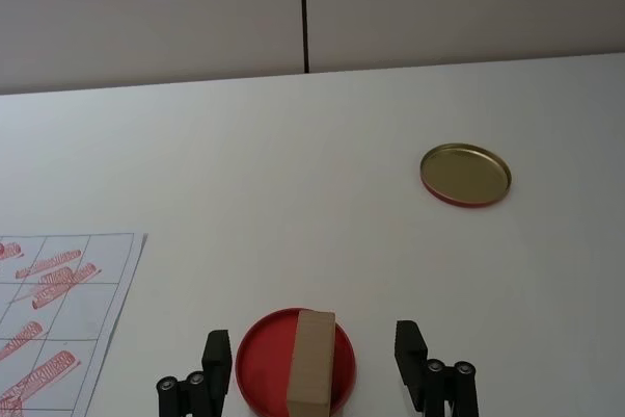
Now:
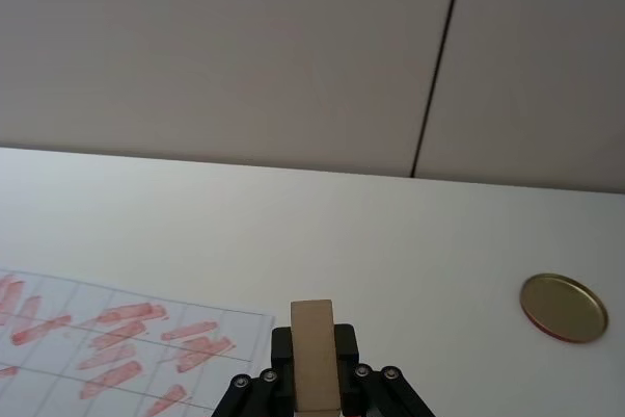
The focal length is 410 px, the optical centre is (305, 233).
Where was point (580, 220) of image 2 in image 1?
[484, 90]
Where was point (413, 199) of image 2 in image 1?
[304, 94]
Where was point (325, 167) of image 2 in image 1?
[208, 78]
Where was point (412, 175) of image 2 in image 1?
[306, 70]
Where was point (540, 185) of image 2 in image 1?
[442, 63]
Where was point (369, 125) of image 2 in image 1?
[241, 17]
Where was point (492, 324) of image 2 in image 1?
[390, 204]
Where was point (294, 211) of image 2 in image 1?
[170, 124]
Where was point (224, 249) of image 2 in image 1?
[89, 174]
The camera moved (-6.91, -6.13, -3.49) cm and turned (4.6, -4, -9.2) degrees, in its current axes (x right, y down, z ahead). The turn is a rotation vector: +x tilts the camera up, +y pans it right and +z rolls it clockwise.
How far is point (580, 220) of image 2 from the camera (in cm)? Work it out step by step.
In image 1: (484, 90)
Lens distortion: small
Corrected for the turn = (484, 90) rotated by (-4.6, 4, 9.2) degrees = (533, 154)
Disparity in y = 154 - 220 = -66 px
Pixels from centre = 154 - 233 = -79 px
Depth = (focal length * move down - pixels from centre * move ahead) / disparity = (410 * (-6.13) - (-79) * (-3.49)) / (-66) = (-2513.3 - 275.71) / (-66) = -2789.01 / (-66) = 42.3 cm
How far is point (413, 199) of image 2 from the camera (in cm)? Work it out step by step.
In image 1: (304, 94)
Lens distortion: small
Corrected for the turn = (304, 94) rotated by (-4.6, 4, 9.2) degrees = (351, 133)
Disparity in y = 133 - 199 = -66 px
Pixels from centre = 133 - 233 = -100 px
Depth = (focal length * move down - pixels from centre * move ahead) / disparity = (410 * (-6.13) - (-100) * (-3.49)) / (-66) = (-2513.3 - 349) / (-66) = -2862.3 / (-66) = 43.4 cm
